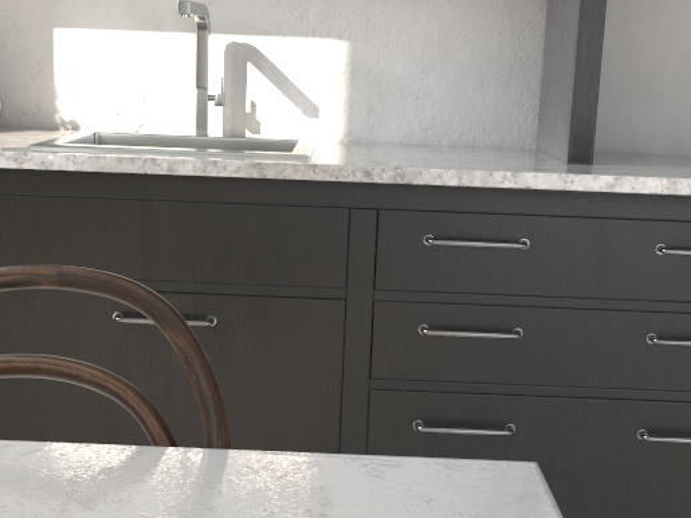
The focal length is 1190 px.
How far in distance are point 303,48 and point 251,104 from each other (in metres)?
0.17

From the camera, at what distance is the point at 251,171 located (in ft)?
7.00

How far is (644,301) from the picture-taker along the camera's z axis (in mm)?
2202

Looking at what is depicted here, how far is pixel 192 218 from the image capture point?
218 cm

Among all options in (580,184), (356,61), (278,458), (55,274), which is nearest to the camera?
(278,458)

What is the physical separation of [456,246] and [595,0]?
565 mm

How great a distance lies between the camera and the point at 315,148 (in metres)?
2.51

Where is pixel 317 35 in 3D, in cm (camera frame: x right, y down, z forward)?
(-6, -50, 272)

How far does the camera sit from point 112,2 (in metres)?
2.71

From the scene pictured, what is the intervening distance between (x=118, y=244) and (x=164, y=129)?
2.08 ft

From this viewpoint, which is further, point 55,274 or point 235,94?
point 235,94

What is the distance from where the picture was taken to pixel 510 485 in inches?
39.8

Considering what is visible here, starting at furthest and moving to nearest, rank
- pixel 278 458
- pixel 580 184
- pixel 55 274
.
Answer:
pixel 580 184 > pixel 55 274 > pixel 278 458

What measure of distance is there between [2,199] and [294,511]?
1411 millimetres

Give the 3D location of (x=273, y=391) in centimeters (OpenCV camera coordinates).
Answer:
(-14, 25, 223)

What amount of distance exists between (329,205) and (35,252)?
1.80 feet

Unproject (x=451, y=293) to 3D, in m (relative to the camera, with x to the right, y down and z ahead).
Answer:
(0.20, 0.06, 2.20)

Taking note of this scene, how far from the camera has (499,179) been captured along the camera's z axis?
7.01ft

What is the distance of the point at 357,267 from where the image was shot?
2.19 m

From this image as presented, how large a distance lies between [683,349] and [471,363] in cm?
39

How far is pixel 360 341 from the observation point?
87.2 inches

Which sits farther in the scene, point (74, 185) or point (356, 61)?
point (356, 61)

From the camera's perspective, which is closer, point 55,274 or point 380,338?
point 55,274
